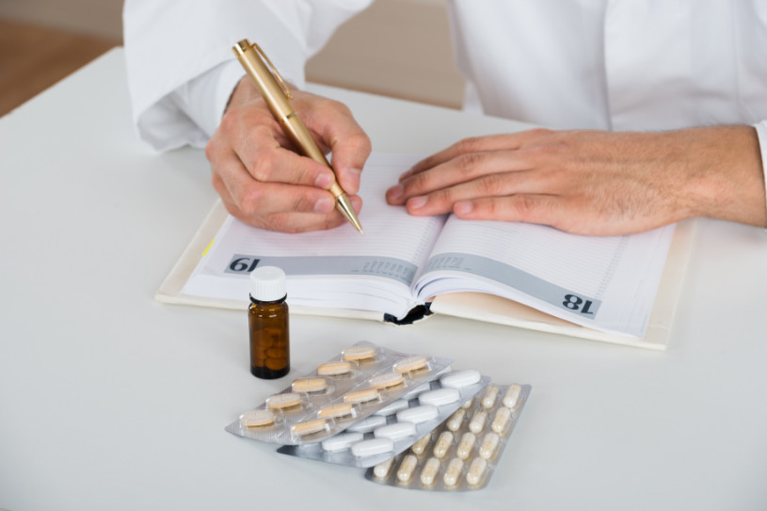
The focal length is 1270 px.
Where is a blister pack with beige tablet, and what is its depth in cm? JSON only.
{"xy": [337, 395], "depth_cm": 61.7}
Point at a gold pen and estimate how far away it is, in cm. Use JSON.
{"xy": [288, 115], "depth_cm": 72.7}
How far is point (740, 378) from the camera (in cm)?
64.5
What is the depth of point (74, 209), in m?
0.771
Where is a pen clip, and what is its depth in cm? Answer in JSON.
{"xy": [272, 70], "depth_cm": 75.1}
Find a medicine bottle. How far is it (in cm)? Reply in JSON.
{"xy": [268, 324], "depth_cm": 63.0}
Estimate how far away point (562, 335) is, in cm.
67.3
